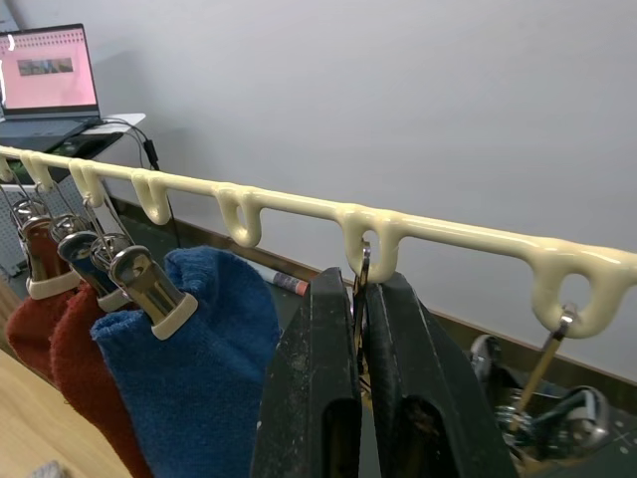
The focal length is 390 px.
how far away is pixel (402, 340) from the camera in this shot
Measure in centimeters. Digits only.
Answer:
6.9
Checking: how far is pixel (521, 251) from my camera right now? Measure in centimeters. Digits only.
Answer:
7.6
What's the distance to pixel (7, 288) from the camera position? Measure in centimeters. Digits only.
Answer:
44.1
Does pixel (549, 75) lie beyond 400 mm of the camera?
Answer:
Yep
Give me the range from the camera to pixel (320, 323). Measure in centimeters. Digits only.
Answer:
7.2
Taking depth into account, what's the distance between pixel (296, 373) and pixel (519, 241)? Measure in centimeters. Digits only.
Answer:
5.0
